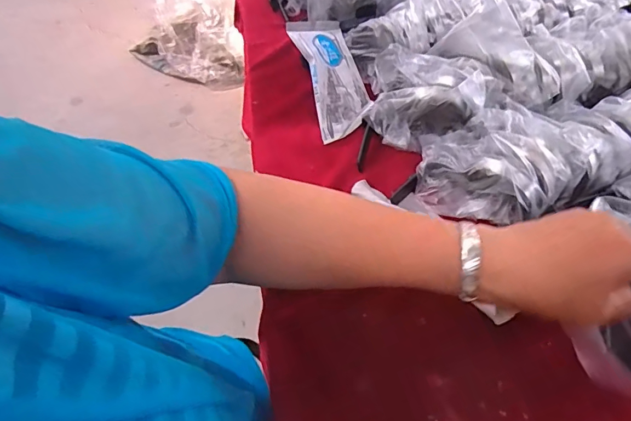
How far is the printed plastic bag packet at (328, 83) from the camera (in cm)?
55.3
